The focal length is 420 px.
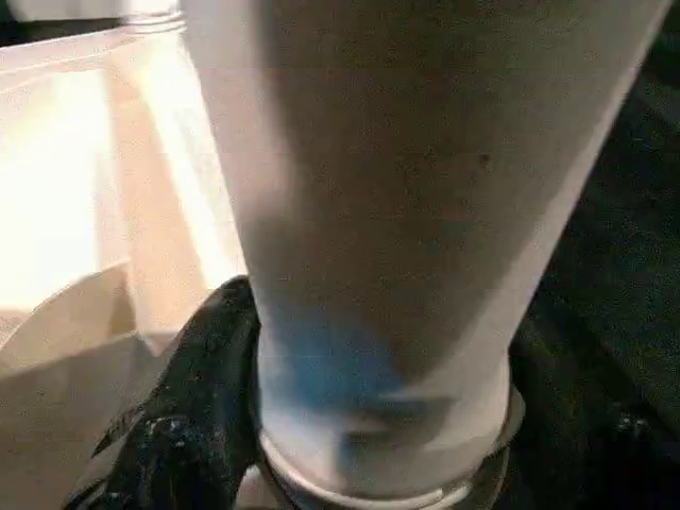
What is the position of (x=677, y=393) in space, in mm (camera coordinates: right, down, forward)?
(121, 49, 149)

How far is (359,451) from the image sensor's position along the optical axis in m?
0.07

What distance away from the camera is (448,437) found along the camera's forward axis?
2.83 inches

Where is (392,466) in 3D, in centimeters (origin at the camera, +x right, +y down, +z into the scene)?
(0.9, 3.7, 7.3)

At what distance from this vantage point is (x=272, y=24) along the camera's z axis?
0.04 meters

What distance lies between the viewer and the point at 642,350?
0.534 feet

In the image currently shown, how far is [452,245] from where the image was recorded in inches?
1.94

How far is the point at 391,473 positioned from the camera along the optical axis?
7.4 centimetres

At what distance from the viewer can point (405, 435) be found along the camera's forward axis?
0.07 m

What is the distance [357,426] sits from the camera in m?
0.07
